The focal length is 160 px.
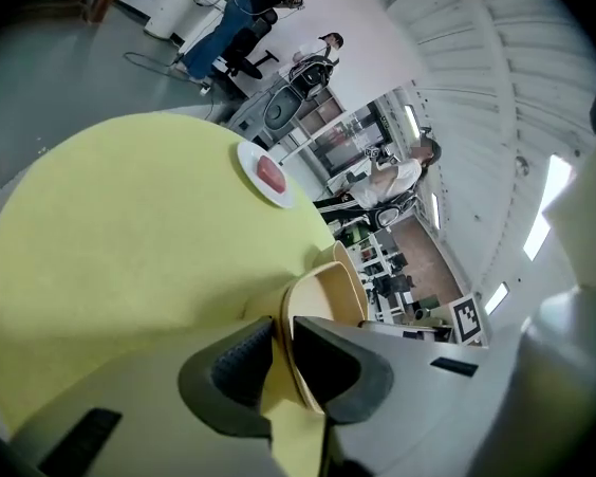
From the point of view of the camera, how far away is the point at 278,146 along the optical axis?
189.0cm

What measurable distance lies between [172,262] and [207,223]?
0.056 meters

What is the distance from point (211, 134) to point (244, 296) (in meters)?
0.246

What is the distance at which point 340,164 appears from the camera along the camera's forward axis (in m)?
4.767

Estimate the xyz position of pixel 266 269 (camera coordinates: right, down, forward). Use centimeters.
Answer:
(-3.9, 3.9, 19.6)

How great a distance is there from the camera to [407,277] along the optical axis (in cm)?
339.4

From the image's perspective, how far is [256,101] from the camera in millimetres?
1252

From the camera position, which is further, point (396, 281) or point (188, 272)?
point (396, 281)

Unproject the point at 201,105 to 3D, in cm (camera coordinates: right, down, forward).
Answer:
(-74.7, -107.4, 91.2)

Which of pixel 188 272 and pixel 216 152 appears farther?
pixel 216 152

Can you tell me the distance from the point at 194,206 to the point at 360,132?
17.435 ft

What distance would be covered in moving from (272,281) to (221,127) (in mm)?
280

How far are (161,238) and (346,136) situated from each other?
5269 millimetres

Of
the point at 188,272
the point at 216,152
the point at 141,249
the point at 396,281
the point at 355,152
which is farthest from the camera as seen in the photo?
the point at 355,152

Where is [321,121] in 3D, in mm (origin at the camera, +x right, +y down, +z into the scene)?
(350, -1607, 1899)

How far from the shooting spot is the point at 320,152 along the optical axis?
4.533 meters

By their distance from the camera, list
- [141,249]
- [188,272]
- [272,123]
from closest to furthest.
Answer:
[141,249]
[188,272]
[272,123]

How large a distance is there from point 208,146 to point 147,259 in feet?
0.596

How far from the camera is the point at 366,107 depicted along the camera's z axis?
3519 millimetres

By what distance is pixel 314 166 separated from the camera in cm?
461.6

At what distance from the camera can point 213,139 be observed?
206 mm

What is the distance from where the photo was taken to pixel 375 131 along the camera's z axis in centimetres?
394.7
